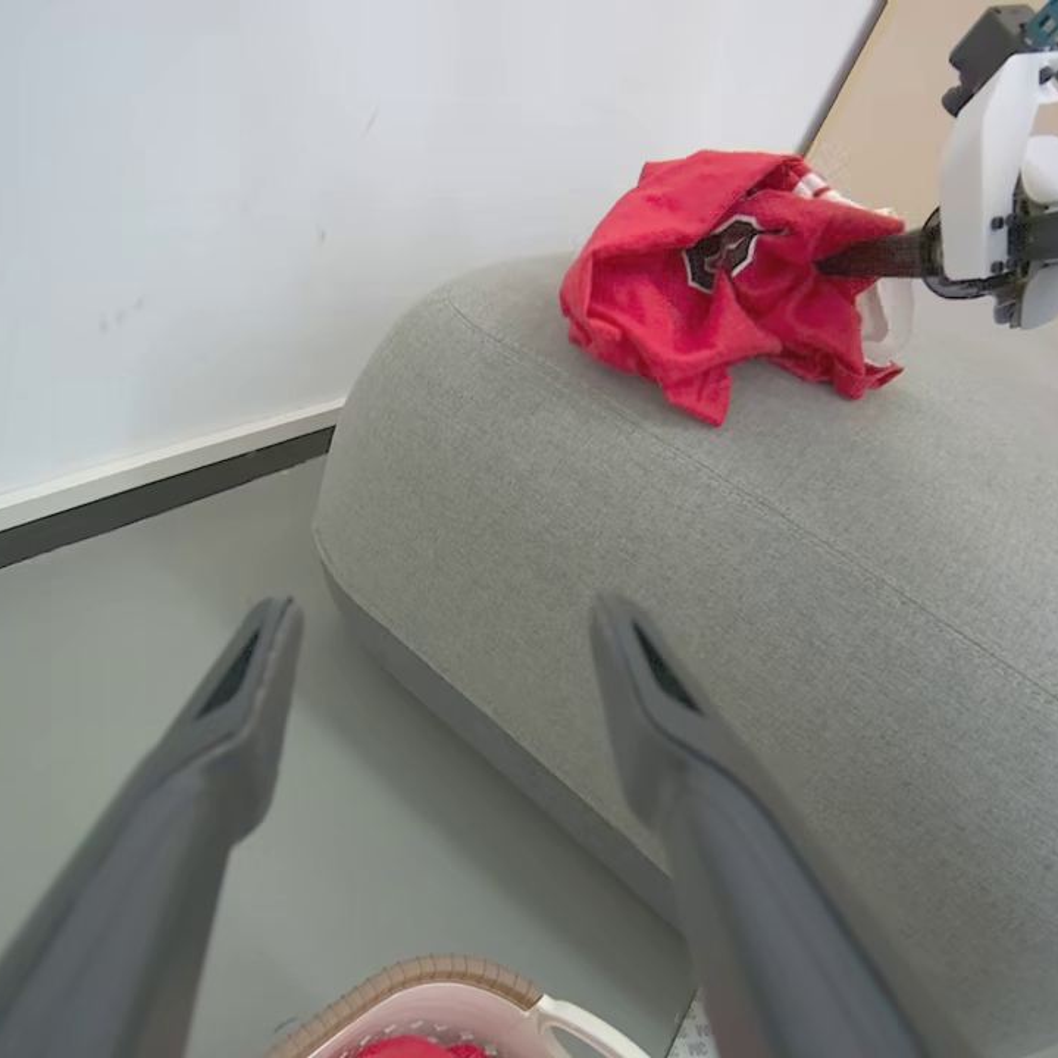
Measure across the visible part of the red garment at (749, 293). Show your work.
Real span: about 14.9 cm
Opposite edges: (683, 407), (817, 177)
Span in pixels = sqrt((817 - 683)^2 + (407 - 177)^2) = 266 px
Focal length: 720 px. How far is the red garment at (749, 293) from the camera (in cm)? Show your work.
Depth = focal length * real span / span in pixels = 720 * 14.9 / 266 = 40.3 cm
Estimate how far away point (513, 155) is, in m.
0.776
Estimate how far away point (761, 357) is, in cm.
42.7
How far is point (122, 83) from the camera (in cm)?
44.4
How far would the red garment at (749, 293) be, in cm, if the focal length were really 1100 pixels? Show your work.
Depth = focal length * real span / span in pixels = 1100 * 14.9 / 266 = 61.6 cm
